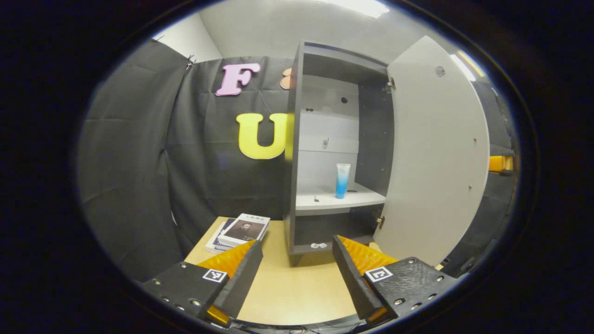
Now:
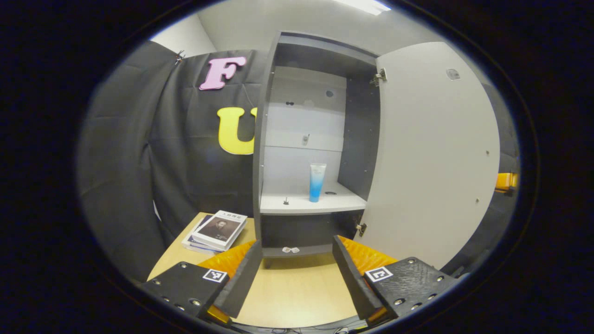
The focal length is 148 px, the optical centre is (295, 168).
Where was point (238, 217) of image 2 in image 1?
[261, 219]
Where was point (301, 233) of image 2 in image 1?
[325, 230]
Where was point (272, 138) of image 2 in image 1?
hidden
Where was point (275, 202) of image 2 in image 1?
[307, 200]
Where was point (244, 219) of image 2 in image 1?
[267, 220]
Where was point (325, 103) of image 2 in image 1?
[341, 109]
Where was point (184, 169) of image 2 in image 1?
[203, 173]
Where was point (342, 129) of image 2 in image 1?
[357, 133]
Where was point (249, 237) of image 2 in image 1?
[273, 238]
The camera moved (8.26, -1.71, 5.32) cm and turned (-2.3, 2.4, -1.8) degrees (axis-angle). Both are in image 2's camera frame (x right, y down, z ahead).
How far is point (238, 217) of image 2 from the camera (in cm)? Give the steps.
In image 1: (261, 219)
Lens distortion: too large to triangulate
Depth ≈ 75.1 cm
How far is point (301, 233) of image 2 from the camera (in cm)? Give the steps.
In image 1: (325, 230)
Lens distortion: too large to triangulate
Depth ≈ 64.5 cm
